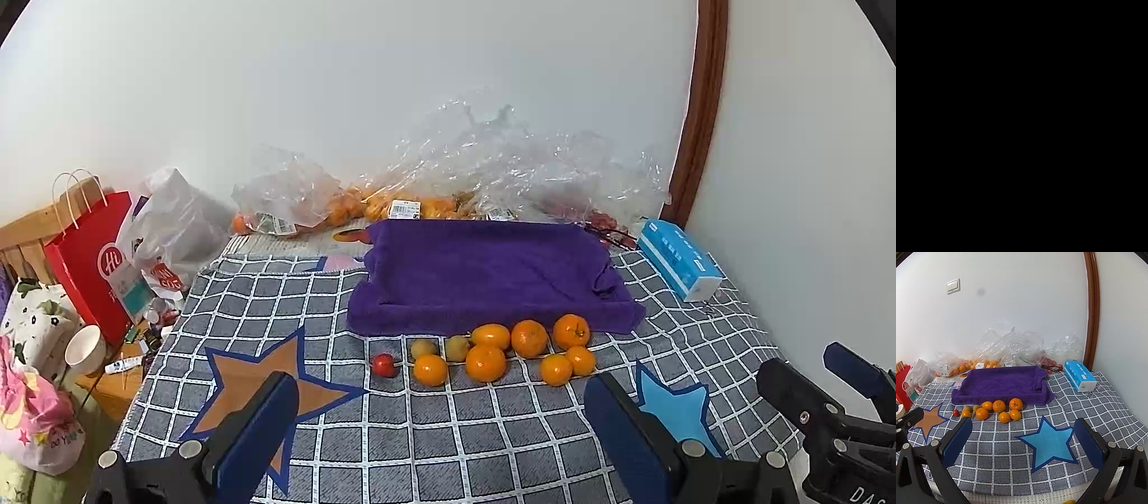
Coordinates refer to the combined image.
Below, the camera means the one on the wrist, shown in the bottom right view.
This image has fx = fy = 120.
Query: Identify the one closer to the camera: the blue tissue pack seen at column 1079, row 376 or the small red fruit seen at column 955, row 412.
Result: the small red fruit
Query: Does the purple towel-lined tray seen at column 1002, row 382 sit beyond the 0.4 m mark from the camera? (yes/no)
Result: yes
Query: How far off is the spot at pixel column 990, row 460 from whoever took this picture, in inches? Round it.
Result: around 9 in
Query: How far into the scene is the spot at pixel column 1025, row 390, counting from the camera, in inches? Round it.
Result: around 18 in
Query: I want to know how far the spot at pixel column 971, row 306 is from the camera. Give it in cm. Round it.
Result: around 53 cm
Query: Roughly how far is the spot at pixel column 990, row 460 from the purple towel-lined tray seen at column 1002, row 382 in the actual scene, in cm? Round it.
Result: around 34 cm
